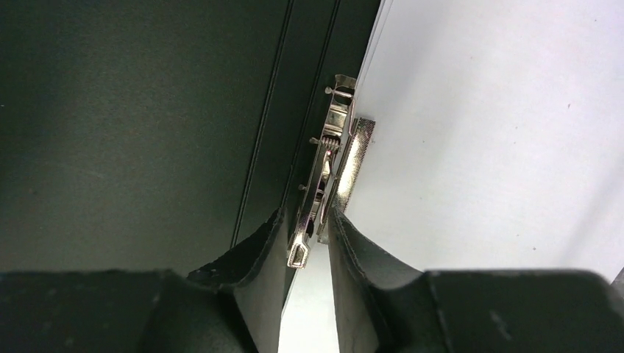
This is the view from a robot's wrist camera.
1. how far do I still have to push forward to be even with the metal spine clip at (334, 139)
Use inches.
1.3
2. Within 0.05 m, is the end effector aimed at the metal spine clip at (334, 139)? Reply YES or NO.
YES
